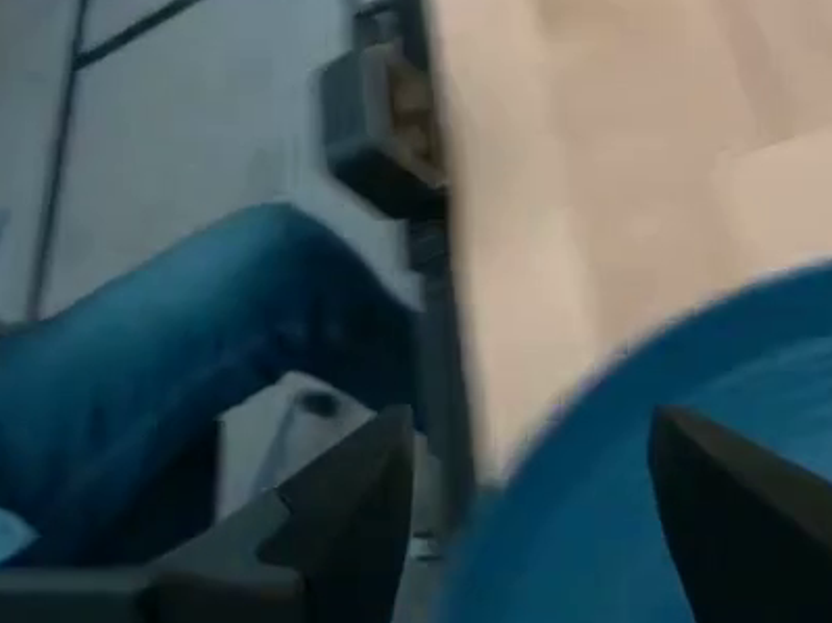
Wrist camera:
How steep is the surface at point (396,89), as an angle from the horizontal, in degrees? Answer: 79°.
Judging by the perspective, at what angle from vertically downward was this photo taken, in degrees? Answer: 36°.
